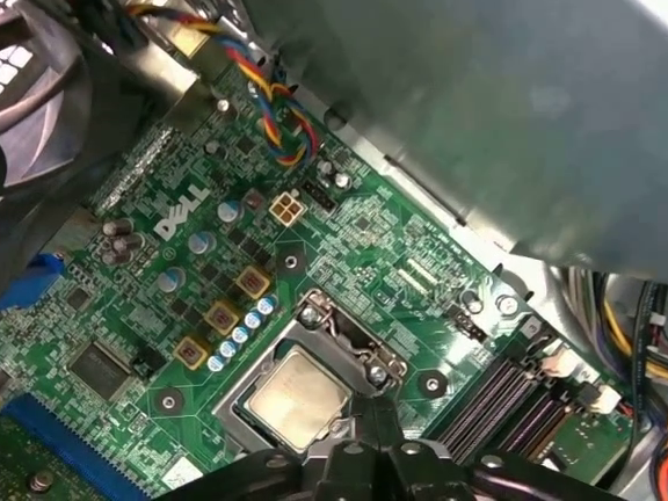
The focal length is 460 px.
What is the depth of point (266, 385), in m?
0.179
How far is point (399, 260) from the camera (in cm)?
18.6
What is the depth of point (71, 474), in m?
0.170
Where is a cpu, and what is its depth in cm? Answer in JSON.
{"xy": [298, 398], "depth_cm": 17.9}
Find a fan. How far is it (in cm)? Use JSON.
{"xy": [40, 72], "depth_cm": 13.0}
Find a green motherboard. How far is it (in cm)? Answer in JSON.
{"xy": [145, 328], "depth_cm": 18.5}
